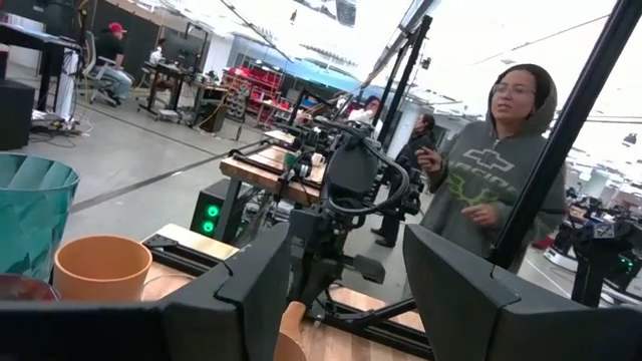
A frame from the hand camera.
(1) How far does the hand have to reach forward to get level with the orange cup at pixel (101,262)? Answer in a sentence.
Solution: The remaining forward travel before the fingers are even with the orange cup at pixel (101,262) is 18.7 cm.
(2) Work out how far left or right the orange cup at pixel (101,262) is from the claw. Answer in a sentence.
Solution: Measured sideways from the fingers, the position of the orange cup at pixel (101,262) is 24.0 cm left.
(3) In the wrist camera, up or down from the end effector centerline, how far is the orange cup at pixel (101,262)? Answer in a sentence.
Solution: The vertical component of the orange cup at pixel (101,262)'s offset from the gripper axis, in the wrist image, is 13.6 cm down.
